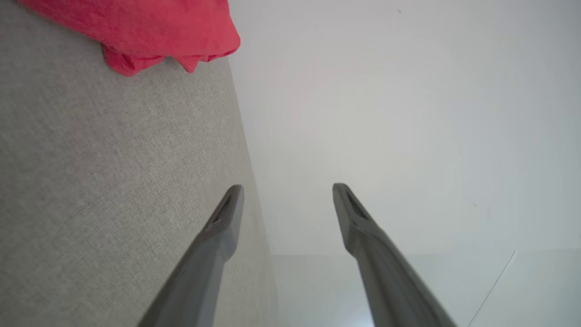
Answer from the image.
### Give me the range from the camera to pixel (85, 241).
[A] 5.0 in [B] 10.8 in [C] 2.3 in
[A]

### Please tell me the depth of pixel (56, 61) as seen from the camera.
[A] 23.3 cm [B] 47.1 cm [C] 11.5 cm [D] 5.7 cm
[C]

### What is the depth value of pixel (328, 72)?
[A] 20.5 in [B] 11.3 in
[A]

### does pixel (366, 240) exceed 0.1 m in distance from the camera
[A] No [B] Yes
[A]

